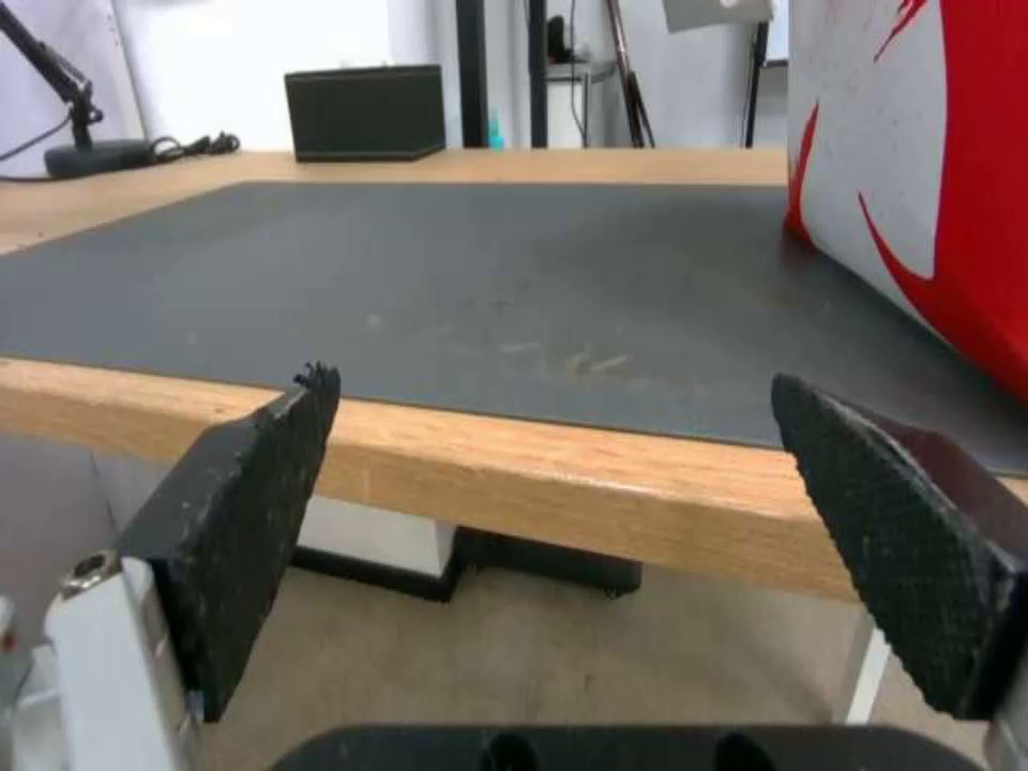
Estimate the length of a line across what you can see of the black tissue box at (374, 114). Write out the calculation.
True size: about 22.7 cm
Endpoints: (290, 118), (443, 111)
Size in pixels = sqrt((443 - 290)^2 + (118 - 111)^2) = 153 px
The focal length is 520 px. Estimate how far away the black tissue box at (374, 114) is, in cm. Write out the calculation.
Distance = focal length * true size / size in pixels = 520 * 22.7 / 153 = 77.2 cm
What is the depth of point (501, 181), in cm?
62.1
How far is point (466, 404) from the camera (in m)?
0.218
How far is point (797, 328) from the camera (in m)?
0.258
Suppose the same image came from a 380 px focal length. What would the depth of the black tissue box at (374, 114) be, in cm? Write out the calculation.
Distance = focal length * true size / size in pixels = 380 * 22.7 / 153 = 56.4 cm
